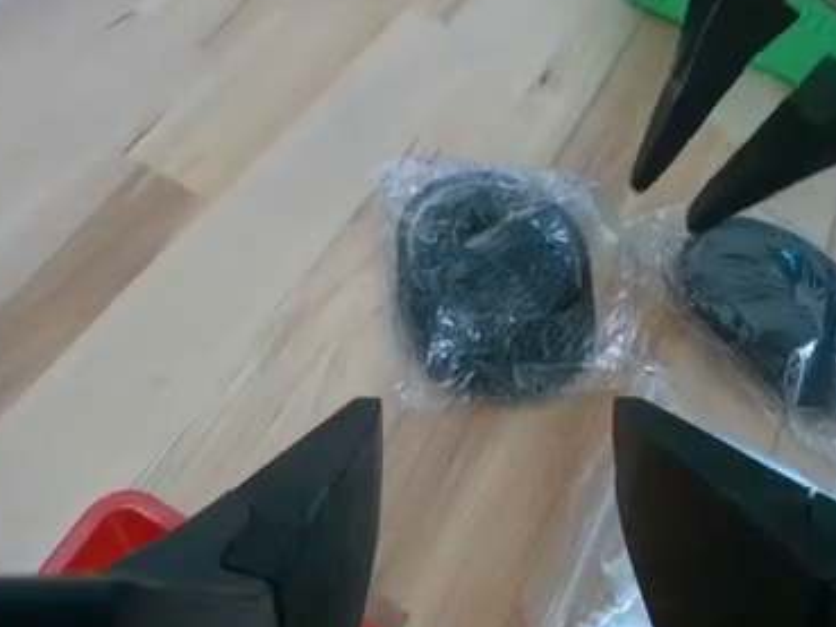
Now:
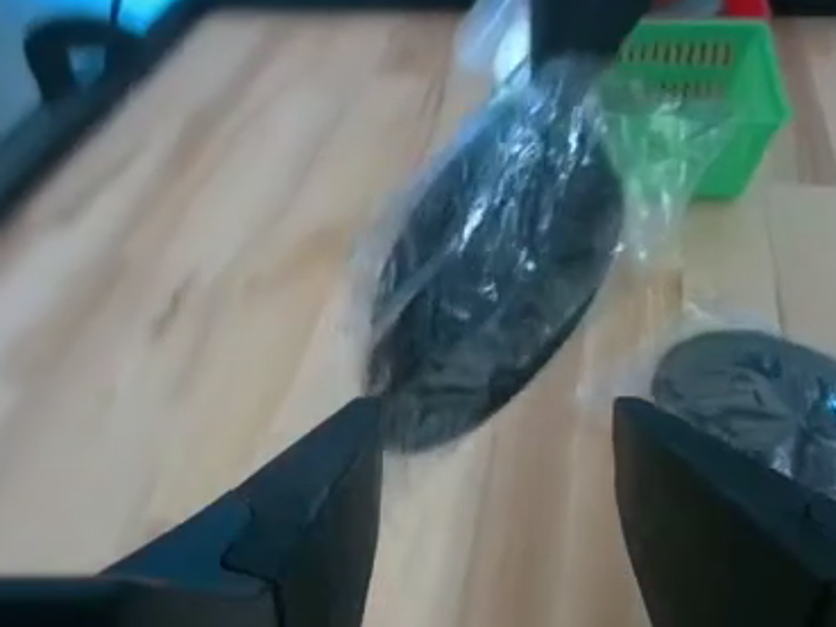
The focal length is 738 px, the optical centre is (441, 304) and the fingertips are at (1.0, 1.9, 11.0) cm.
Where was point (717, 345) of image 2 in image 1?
[761, 233]
